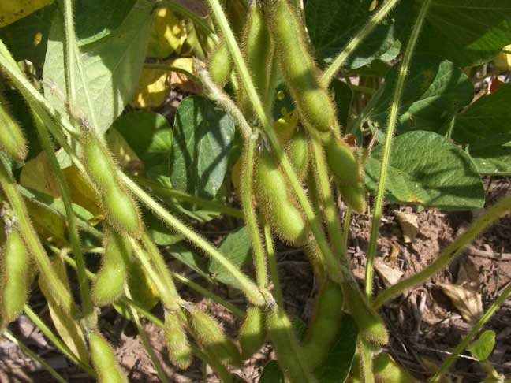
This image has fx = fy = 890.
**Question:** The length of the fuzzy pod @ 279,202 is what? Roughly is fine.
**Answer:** 4 centimetres

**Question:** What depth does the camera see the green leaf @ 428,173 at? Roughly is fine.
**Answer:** 41 centimetres

